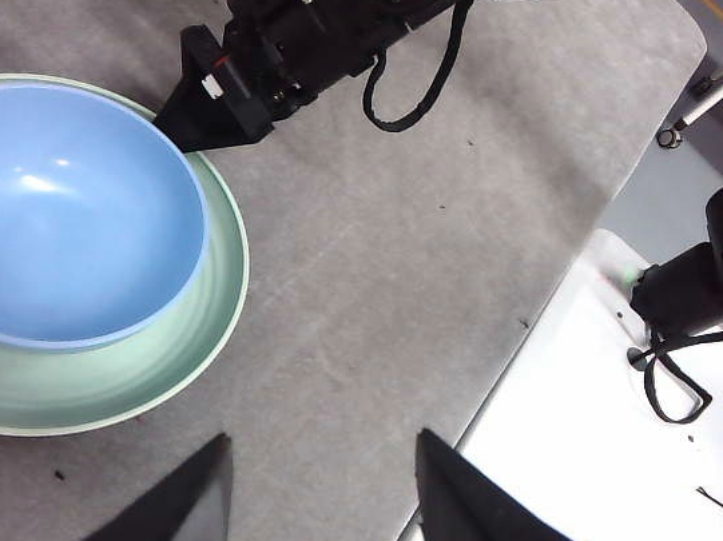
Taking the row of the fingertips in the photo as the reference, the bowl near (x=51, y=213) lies above it.
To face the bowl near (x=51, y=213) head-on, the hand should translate 14.6 cm to the left and 0.4 cm up.
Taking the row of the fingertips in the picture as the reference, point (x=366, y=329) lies above it.
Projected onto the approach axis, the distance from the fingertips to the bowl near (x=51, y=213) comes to 21.2 cm.
